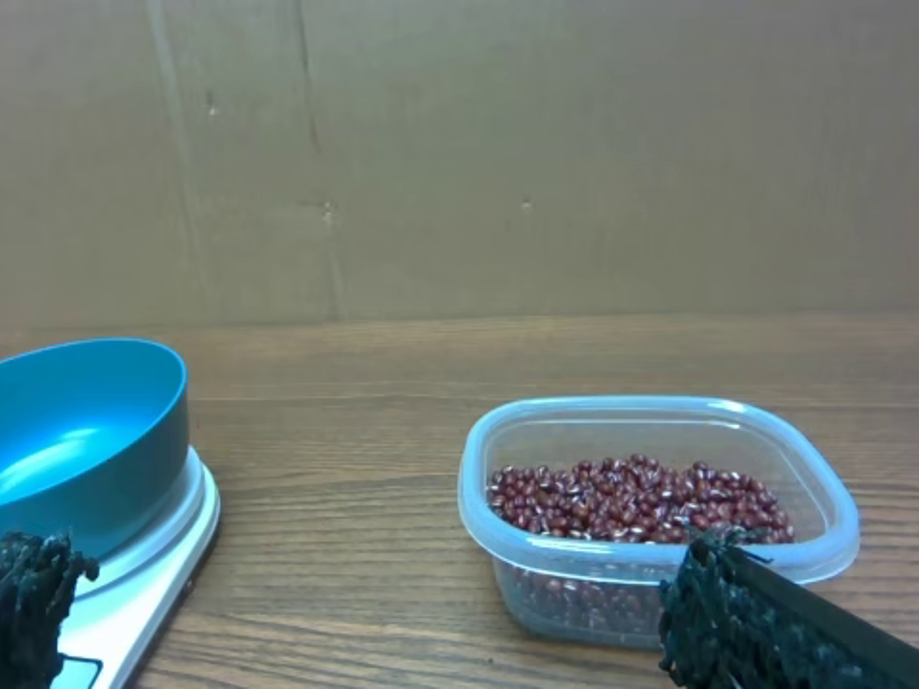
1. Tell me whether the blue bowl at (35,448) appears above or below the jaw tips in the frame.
In the frame, the blue bowl at (35,448) is above the jaw tips.
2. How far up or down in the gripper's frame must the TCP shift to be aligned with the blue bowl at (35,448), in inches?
Move the gripper 6.1in down.
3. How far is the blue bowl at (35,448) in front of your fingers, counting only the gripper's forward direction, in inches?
10.2in in the pointing direction.
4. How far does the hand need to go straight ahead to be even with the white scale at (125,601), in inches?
Roughly 6.0in ahead of the tips.
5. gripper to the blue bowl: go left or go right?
Easy: left.
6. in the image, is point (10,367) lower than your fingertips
No.
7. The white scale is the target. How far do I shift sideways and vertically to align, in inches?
Slide 5.0in left and 6.9in down.
